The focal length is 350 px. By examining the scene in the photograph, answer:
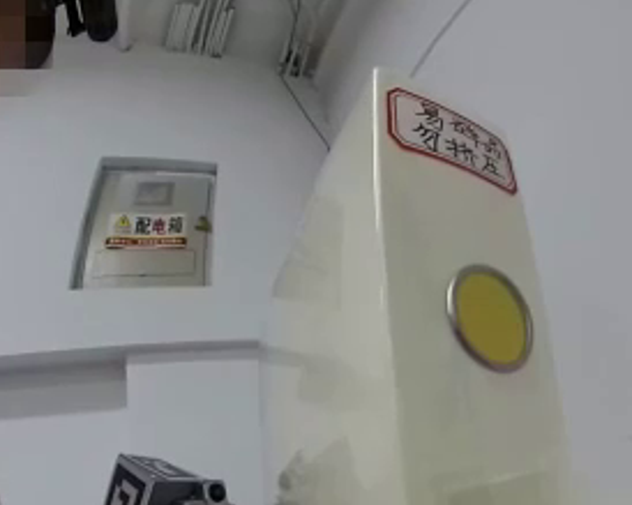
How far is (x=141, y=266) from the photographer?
3.908 ft

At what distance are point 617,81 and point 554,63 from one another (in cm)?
14.6

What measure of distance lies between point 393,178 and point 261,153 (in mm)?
1461

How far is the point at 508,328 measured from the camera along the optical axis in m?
0.09

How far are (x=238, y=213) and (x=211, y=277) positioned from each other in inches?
10.39

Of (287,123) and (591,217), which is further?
(287,123)

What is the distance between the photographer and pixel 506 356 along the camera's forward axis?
0.08m

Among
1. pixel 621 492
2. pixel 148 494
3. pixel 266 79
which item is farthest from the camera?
pixel 266 79

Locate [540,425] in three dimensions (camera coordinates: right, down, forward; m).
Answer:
(0.060, 0.045, 0.073)

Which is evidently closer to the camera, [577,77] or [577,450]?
[577,450]

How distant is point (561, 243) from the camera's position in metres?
0.48

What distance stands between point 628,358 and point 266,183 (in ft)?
4.30

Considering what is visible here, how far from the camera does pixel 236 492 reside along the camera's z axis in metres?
0.89

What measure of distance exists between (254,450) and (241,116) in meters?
1.28

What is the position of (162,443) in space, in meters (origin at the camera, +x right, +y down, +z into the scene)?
(-0.472, 0.494, 0.931)

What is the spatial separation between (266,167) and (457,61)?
83.2 cm

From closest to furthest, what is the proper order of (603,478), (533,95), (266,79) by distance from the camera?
(603,478)
(533,95)
(266,79)

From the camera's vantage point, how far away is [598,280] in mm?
407

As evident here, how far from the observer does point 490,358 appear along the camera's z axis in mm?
83

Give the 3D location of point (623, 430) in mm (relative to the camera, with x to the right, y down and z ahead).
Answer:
(415, 222, 307)

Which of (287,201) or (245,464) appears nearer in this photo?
(245,464)

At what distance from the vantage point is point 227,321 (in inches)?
44.79

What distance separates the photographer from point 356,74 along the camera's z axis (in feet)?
4.58
